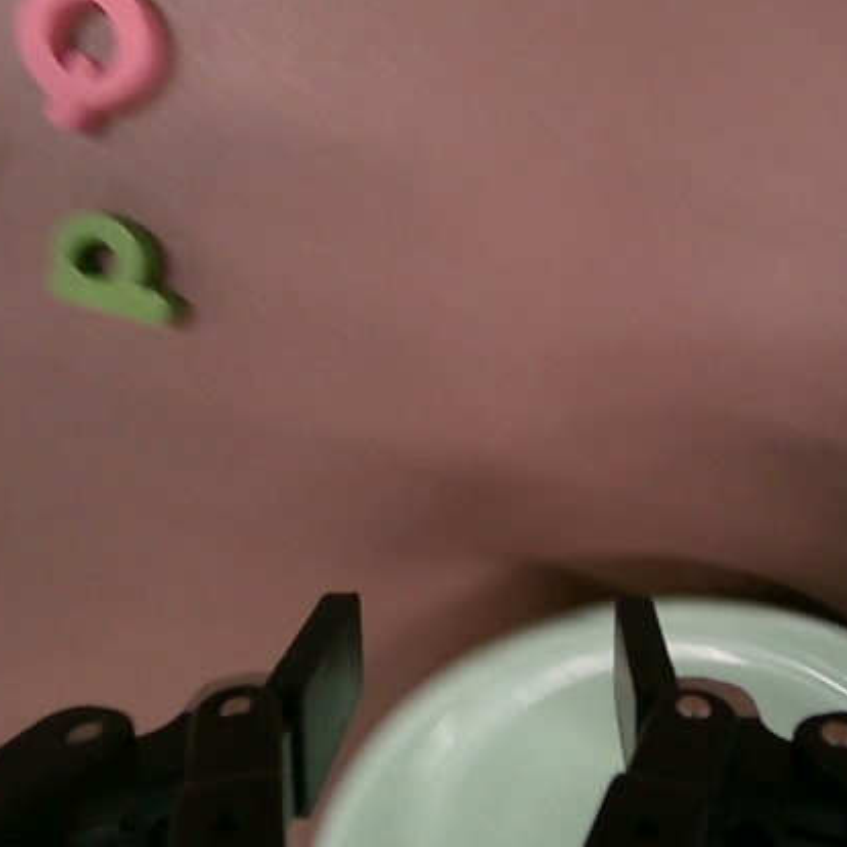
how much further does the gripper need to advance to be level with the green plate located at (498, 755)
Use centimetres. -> 5.2 centimetres
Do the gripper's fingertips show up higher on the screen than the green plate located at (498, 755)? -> Yes
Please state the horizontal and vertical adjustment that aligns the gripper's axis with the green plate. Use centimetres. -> Right by 0.0 centimetres, down by 5.2 centimetres
